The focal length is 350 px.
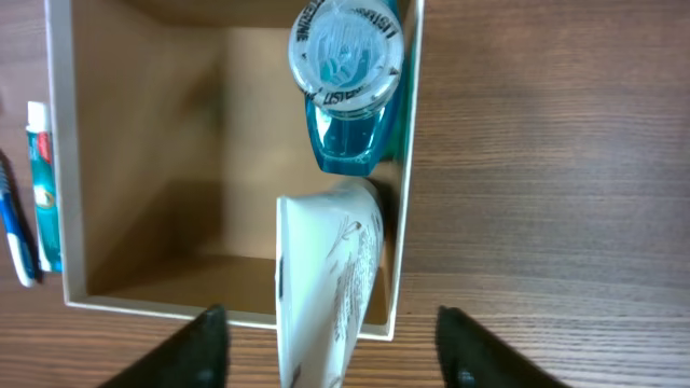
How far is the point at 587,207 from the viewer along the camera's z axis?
262 mm

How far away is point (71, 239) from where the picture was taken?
195 millimetres

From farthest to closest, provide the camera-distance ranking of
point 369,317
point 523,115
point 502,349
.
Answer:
point 523,115 → point 369,317 → point 502,349

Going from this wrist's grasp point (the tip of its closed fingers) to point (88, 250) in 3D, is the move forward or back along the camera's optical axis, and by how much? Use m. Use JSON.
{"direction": "forward", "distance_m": 0.111}

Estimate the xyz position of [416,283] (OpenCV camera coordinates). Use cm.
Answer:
(6.0, 7.4, 28.2)

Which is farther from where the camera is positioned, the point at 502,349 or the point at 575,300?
the point at 575,300

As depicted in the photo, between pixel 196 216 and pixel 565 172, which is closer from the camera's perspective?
pixel 565 172

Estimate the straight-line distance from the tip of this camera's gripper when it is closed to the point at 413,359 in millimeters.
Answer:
231

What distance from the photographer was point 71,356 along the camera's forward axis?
32.1 centimetres

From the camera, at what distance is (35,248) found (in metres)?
0.31

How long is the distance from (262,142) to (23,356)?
1.011 feet

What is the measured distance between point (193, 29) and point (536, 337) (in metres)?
0.36

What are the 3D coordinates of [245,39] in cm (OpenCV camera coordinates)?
(-7.4, -11.7, 26.6)

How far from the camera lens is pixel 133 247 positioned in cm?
24.4

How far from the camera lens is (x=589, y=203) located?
261 millimetres

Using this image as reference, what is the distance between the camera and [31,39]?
282mm

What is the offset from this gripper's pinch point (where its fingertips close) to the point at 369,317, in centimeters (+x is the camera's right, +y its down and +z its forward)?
(1.5, 3.2, 9.2)

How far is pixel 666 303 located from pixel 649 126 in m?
0.14

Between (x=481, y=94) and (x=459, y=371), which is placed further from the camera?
(x=481, y=94)

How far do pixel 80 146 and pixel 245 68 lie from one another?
12.6 cm

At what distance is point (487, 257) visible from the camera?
274 millimetres

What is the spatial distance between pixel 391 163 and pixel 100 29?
0.651 ft

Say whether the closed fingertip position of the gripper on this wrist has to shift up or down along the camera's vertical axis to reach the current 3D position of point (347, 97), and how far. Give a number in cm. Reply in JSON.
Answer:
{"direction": "up", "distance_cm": 6.1}

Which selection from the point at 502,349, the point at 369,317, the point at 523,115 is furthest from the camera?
the point at 523,115

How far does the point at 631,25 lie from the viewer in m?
0.24

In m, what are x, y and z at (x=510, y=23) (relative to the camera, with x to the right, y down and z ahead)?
(0.121, -0.122, 0.249)

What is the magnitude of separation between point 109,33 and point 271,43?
0.10 m
